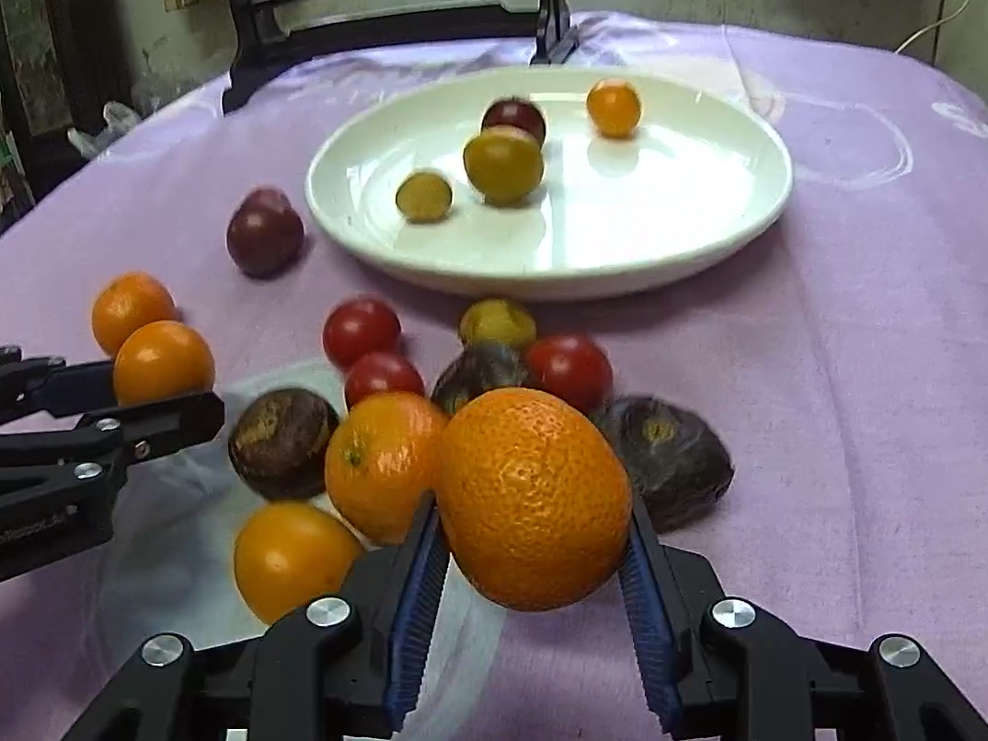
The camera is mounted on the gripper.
Input: Set the gripper width for the smooth orange fruit @ 532,490: how wide is it?
1: 0.035 m
2: 0.085 m
3: 0.054 m
Output: 1
Input: What's the distance to the white plate from the camera position?
1: 0.274 m
2: 2.001 m
3: 0.532 m
4: 1.032 m
Output: 1
